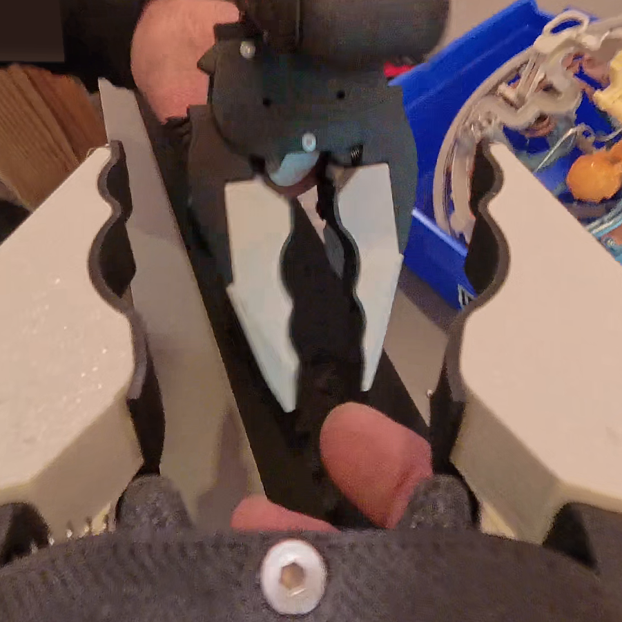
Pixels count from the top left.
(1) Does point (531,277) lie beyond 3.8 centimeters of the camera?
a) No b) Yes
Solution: b
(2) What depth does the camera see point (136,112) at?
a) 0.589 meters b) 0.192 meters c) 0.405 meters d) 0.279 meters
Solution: a
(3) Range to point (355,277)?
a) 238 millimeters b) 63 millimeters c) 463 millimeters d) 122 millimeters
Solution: a
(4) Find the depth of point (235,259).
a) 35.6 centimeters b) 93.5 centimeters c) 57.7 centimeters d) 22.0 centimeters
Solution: d
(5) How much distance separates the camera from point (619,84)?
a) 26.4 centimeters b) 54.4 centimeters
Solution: a
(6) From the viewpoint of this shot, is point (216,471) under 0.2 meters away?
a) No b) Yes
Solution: a
